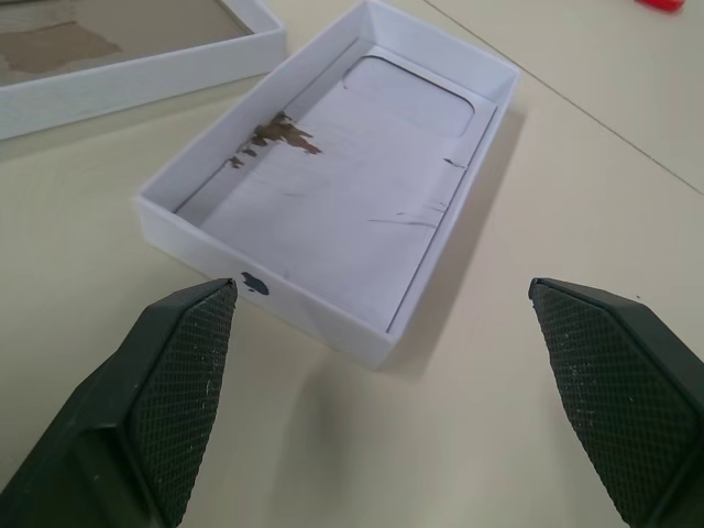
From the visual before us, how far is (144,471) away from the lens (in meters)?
0.059

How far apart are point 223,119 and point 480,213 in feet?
0.407

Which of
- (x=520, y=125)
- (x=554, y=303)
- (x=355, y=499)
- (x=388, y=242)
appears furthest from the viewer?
(x=520, y=125)

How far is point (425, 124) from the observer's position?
0.240 metres

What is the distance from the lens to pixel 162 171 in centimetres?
15.6

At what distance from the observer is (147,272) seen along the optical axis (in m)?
0.157

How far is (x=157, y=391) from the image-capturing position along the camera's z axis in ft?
0.206

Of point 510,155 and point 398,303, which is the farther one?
point 510,155

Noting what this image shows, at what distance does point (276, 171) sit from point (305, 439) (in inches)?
4.60

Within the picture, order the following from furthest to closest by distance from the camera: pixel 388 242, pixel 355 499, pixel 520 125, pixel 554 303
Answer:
pixel 520 125, pixel 388 242, pixel 355 499, pixel 554 303

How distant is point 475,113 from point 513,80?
0.086 ft

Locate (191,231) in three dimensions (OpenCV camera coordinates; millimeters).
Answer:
(-51, -10, 142)

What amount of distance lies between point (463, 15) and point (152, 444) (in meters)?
0.357

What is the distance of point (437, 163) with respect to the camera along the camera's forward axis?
0.223 m

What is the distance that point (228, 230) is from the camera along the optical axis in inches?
6.86

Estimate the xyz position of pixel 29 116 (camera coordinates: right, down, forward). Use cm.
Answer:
(-12.2, -5.7, 16.6)

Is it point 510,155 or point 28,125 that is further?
point 510,155

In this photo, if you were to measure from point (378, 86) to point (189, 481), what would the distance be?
0.230m

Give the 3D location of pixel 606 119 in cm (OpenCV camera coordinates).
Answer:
(17.6, -9.7, 29.0)

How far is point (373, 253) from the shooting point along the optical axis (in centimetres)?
18.3

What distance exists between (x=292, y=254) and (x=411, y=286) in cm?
4.9

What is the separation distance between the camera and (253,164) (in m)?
0.197
